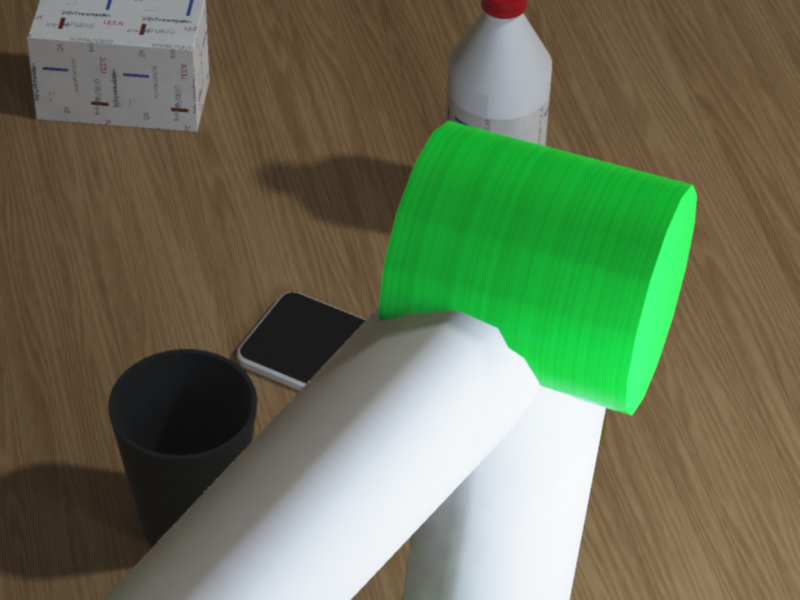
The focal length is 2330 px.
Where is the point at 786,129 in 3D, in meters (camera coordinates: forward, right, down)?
(1.724, 0.286, -0.126)

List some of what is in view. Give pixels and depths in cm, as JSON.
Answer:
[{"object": "box", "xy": [120, 62], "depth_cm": 166.7}]

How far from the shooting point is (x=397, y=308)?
3.322ft

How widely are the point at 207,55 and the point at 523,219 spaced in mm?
774

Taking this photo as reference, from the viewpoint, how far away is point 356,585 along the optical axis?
1.032 meters

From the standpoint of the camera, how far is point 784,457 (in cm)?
149.8

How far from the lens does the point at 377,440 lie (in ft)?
3.290

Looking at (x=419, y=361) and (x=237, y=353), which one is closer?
(x=419, y=361)

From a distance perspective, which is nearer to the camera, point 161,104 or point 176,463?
point 176,463

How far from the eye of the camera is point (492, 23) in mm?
1513

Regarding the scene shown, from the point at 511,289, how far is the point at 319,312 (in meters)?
0.588

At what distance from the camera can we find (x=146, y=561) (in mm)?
1033

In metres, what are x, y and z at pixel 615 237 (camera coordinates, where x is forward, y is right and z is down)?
(0.984, 0.091, -0.026)

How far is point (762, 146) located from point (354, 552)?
0.784m

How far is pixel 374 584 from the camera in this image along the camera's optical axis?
1.419 m

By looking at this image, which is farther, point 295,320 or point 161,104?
point 161,104

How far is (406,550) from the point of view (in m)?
1.438

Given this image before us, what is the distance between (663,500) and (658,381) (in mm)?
102
